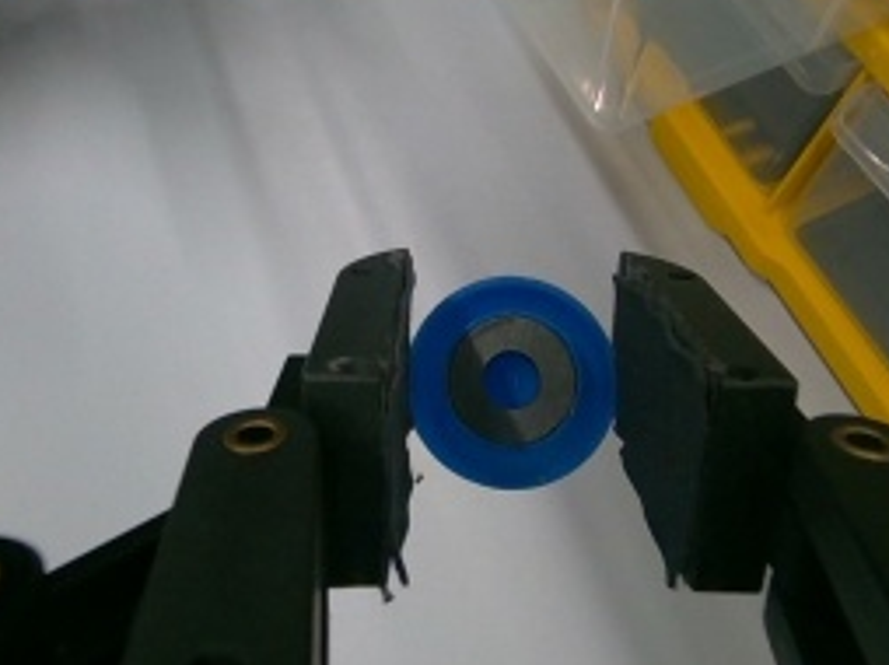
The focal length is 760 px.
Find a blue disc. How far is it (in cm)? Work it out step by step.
Position in the image: (512, 334)
Edges: (512, 278), (512, 488)
Apparent span = 488 - 278 = 210 px
Physical span ~ 2.4 cm
Distance = focal length * physical span / apparent span = 760 * 2.4 / 210 = 8.7 cm
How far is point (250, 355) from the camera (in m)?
0.30
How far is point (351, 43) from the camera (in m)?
0.38
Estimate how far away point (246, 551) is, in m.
0.05
